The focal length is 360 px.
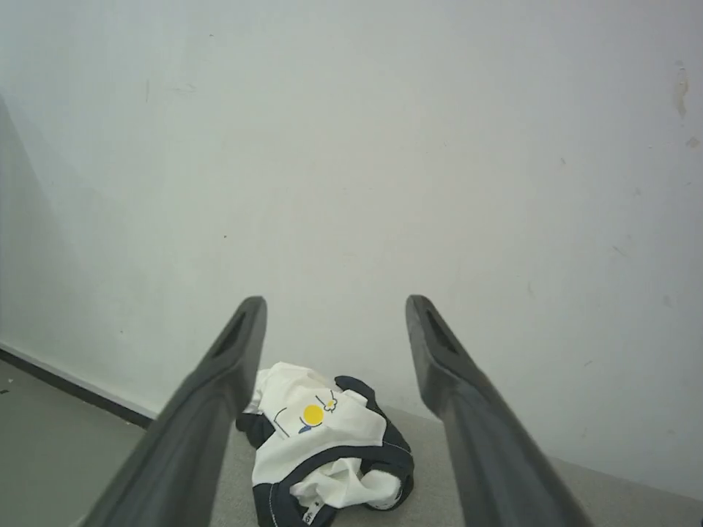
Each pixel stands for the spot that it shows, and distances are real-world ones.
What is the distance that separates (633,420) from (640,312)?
0.596 feet

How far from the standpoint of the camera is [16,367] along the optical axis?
3.729ft

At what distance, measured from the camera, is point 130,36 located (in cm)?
78.9

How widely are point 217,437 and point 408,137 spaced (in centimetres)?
63.8

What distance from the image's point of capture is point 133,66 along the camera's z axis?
0.80m

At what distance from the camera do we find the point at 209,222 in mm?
800

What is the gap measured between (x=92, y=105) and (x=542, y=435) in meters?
1.22

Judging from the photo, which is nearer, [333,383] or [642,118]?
[333,383]

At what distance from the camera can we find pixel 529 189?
59.1 cm

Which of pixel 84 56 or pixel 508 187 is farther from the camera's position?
pixel 84 56

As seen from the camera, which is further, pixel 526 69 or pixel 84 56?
pixel 84 56

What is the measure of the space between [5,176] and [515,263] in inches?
54.29

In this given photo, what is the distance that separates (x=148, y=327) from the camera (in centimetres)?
90.4

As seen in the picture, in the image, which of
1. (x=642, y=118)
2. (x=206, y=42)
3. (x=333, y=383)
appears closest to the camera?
(x=333, y=383)

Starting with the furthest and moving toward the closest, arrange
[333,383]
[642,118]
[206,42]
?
[206,42], [642,118], [333,383]

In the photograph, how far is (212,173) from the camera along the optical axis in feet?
2.55

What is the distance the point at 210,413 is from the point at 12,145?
4.466ft

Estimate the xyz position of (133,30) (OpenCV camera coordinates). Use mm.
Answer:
(-497, -533, 784)

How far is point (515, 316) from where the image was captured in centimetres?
62.8

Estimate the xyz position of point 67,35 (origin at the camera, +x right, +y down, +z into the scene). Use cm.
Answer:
(-71.4, -57.4, 85.1)

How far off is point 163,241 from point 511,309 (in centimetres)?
76.5

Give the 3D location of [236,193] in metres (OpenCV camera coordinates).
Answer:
(-0.245, -0.149, 0.766)

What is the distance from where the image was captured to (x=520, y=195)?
0.60 m
